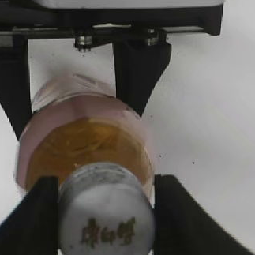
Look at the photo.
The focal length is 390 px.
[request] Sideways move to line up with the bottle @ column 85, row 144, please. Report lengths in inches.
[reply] 0.3 in to the left
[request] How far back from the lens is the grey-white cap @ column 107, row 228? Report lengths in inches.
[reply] approximately 4.2 in
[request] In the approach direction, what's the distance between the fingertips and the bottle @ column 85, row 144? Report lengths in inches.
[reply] approximately 1.1 in
